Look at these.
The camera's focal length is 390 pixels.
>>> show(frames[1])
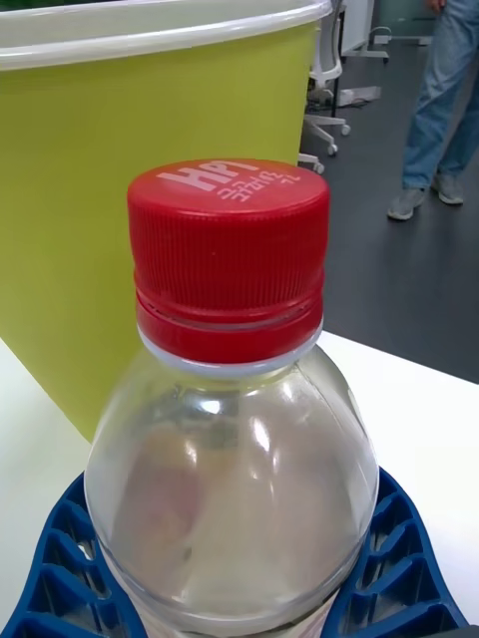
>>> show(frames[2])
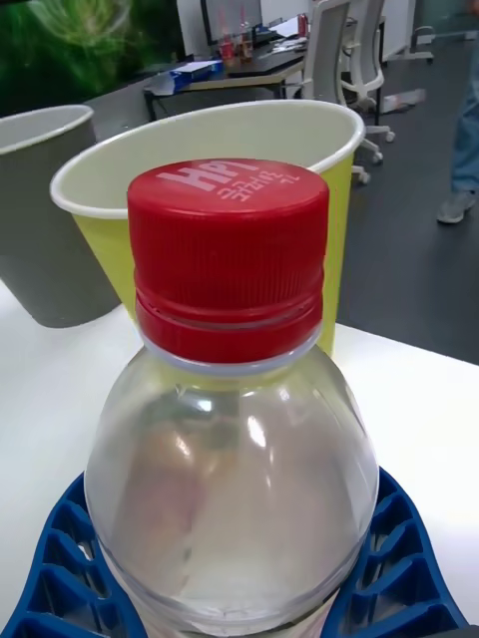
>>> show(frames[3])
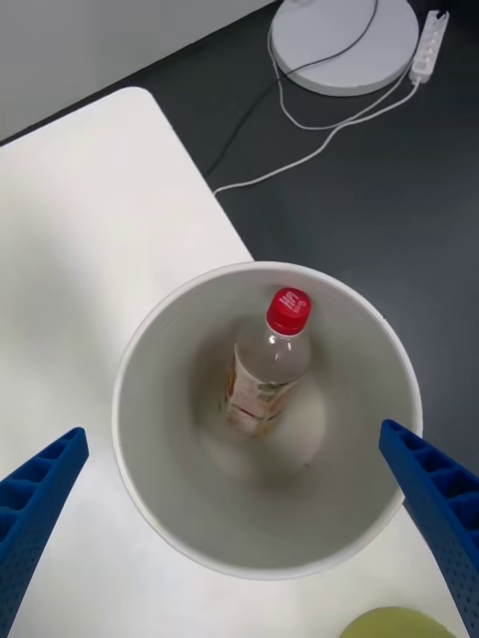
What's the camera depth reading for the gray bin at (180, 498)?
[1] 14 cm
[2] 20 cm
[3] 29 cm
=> 3
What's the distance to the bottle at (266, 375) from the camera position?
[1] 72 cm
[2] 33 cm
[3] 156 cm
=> 2
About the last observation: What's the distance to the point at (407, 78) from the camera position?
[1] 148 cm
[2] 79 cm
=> 1
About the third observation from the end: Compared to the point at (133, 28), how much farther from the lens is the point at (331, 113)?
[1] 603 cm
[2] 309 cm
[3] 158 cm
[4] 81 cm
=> 2
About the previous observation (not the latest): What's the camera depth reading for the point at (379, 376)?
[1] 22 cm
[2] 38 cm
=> 2
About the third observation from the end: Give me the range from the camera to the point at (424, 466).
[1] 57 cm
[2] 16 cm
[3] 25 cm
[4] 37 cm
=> 3
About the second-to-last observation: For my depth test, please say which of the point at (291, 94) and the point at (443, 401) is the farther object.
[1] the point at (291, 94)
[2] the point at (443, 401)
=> 1
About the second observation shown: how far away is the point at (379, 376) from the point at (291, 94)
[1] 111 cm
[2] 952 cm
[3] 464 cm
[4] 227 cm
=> 4
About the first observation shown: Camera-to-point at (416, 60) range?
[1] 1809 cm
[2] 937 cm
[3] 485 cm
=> 3
